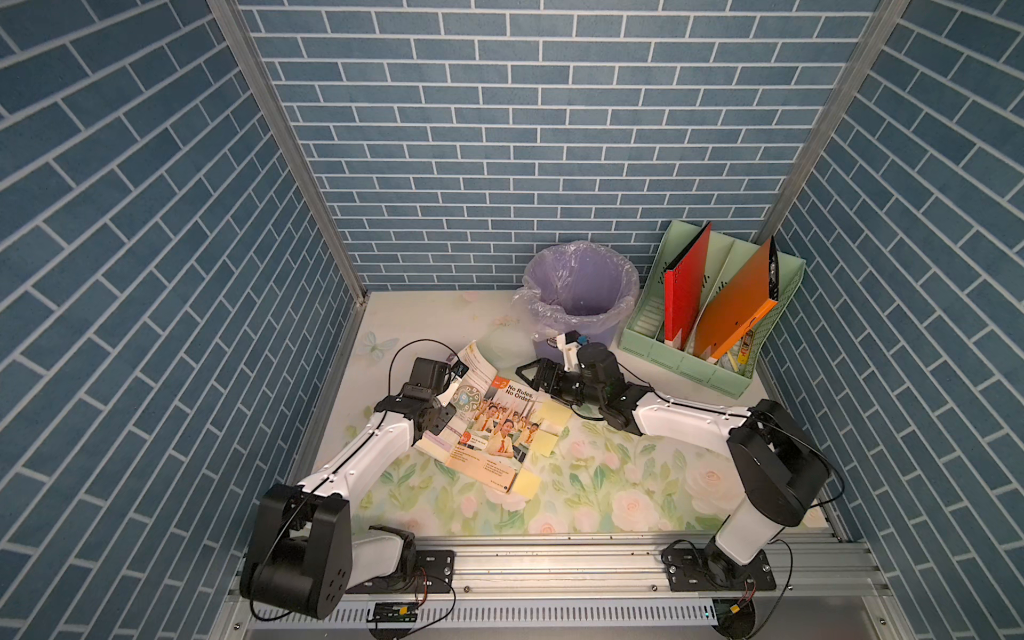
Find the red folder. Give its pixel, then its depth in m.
(685, 281), 0.908 m
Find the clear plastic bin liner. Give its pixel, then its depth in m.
(570, 286), 1.023 m
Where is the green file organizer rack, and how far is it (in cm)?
(705, 306), 114.4 cm
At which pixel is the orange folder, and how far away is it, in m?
(750, 291), 0.795 m
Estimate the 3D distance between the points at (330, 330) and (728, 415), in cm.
102.5
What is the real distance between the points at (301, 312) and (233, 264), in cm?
23.6
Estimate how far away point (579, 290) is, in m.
1.036
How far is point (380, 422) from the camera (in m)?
0.575
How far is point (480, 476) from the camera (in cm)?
86.5
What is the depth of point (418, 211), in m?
1.047
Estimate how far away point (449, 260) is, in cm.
117.8
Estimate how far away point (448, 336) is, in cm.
111.3
